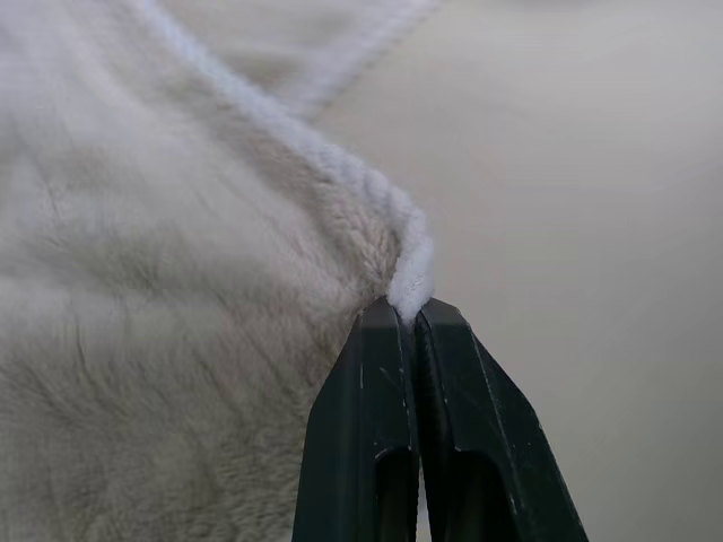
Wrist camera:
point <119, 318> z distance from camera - 0.097 m
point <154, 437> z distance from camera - 0.085 m
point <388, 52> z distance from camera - 0.183 m
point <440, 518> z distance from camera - 0.065 m
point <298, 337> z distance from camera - 0.093 m
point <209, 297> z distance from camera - 0.098 m
